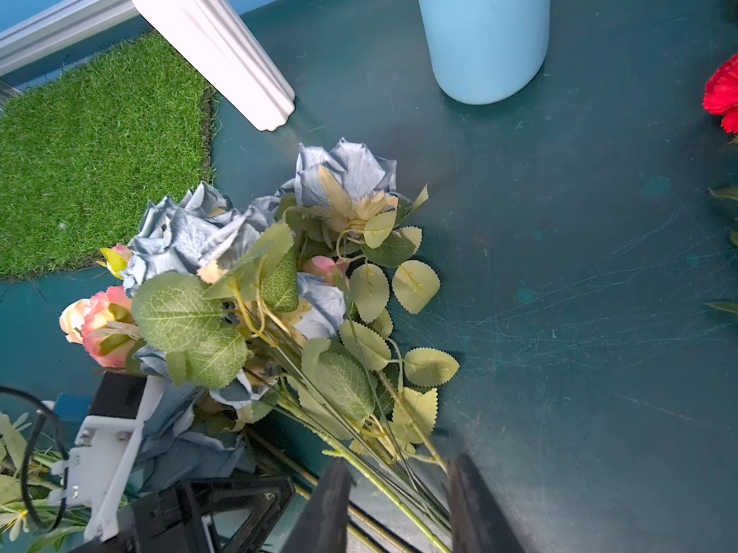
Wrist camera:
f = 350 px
tool-frame move to the blue vase @ (487, 27)	right 6.4cm; up 12.9cm; forward 23.1cm
